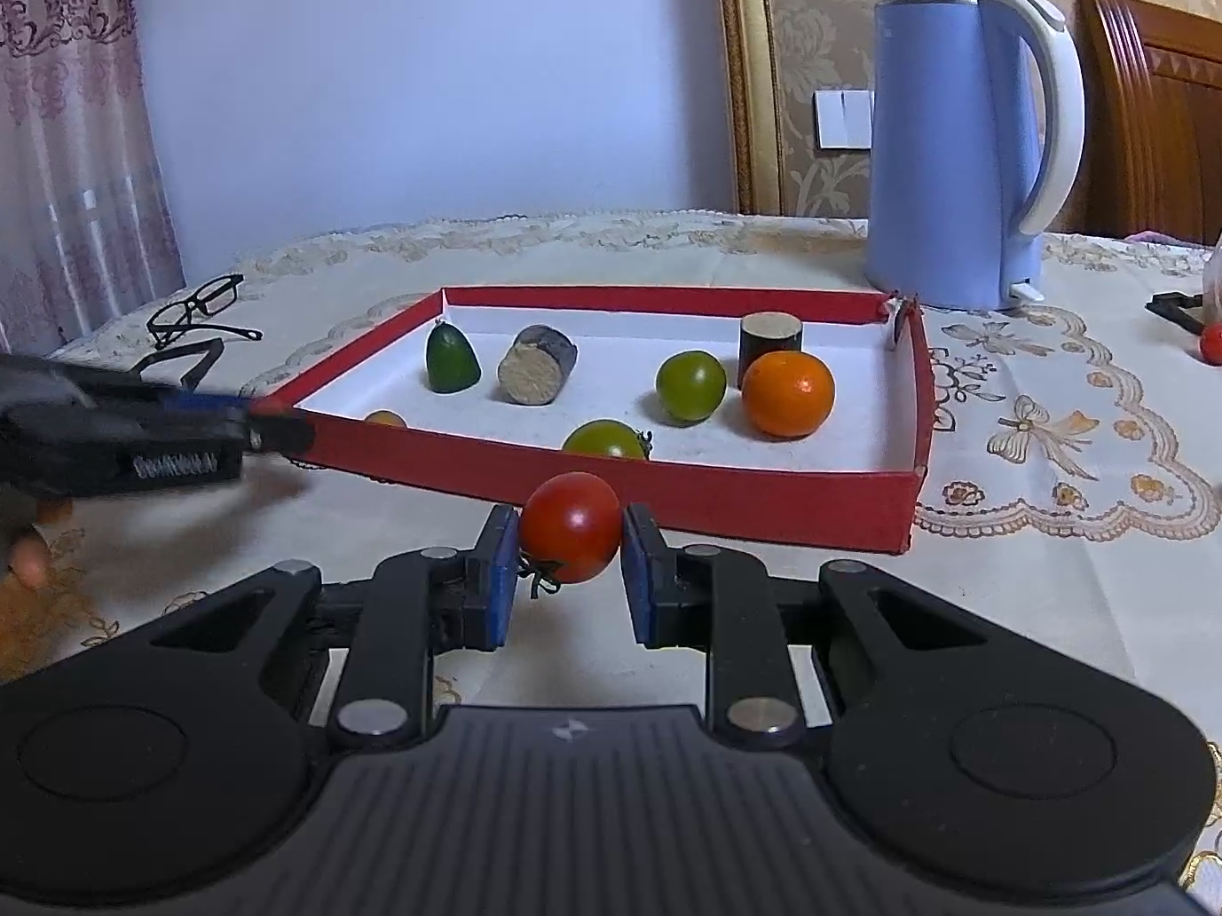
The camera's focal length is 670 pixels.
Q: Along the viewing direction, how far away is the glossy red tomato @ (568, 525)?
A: 13.2 cm
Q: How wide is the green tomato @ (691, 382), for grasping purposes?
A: 3.4 cm
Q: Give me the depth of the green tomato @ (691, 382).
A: 31.3 cm
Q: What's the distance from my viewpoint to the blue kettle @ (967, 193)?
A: 38.9 cm
